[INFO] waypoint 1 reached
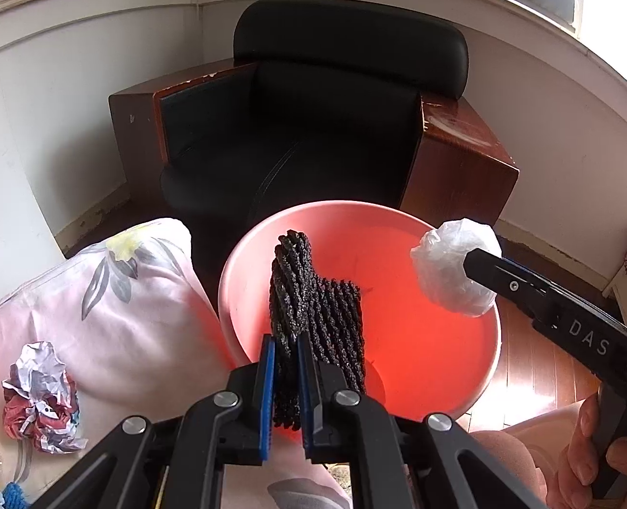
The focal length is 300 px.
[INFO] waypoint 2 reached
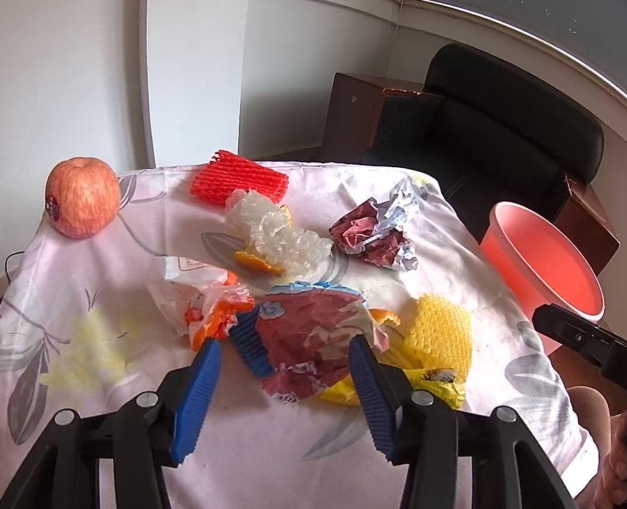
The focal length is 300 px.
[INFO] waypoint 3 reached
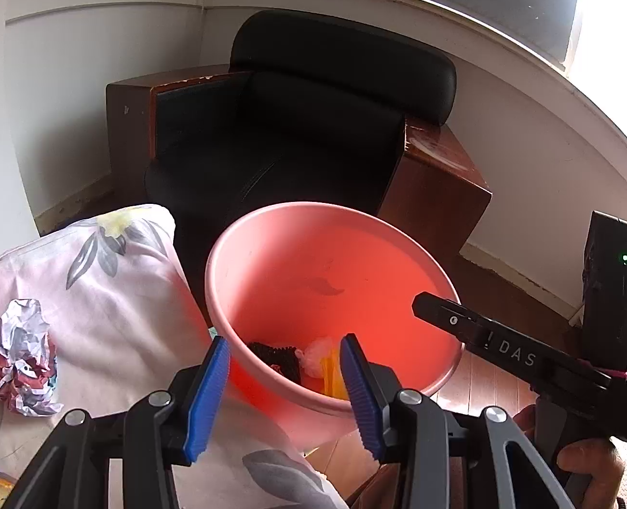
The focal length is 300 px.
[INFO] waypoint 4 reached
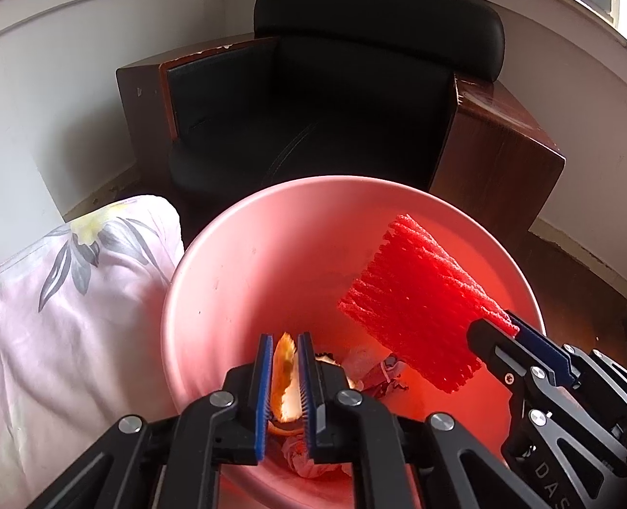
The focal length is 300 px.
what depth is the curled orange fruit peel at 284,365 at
4.6 in
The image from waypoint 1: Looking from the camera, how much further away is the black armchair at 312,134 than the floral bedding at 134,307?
23.9 in
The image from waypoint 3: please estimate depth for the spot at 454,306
6.9 in
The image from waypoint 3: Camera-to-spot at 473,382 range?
31.6 in
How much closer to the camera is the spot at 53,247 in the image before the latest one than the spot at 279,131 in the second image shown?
41.3 in
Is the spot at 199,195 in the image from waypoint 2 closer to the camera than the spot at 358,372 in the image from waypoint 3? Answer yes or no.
no
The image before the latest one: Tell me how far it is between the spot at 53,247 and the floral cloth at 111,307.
3.9 in
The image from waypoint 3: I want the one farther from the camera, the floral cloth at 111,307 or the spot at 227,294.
the spot at 227,294
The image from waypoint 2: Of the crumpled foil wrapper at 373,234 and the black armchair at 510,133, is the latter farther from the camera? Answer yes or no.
yes
